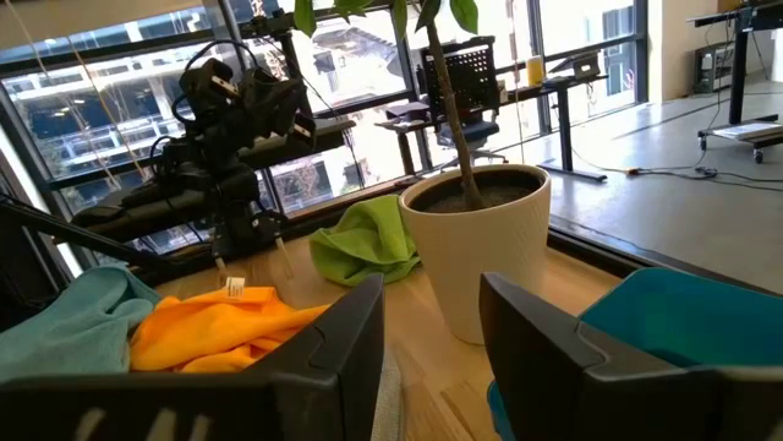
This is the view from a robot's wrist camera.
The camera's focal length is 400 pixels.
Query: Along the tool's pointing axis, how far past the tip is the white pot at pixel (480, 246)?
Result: Looks like 192 mm.
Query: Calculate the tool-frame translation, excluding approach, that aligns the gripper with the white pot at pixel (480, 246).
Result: Go 56 mm right and 73 mm down.
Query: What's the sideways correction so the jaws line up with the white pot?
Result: It's 56 mm right.
